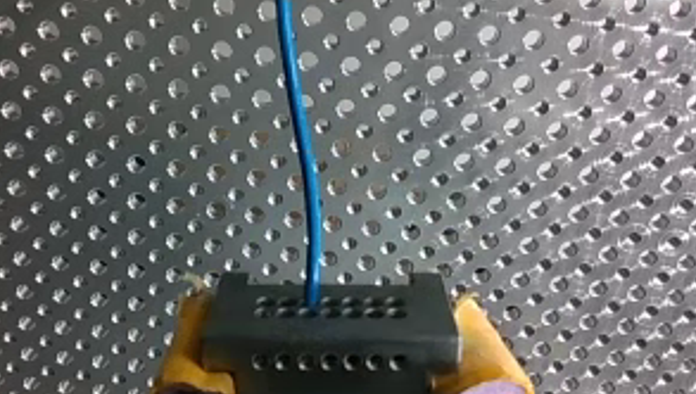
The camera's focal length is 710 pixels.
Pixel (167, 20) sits 32.6 centimetres from the camera.
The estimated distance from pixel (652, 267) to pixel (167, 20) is 26.8 centimetres.
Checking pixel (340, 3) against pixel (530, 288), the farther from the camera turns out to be pixel (530, 288).
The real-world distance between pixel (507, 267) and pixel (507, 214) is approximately 2.9 centimetres.
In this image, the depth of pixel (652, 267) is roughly 37.1 centimetres.
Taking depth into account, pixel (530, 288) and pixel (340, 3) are 17.5 centimetres apart.
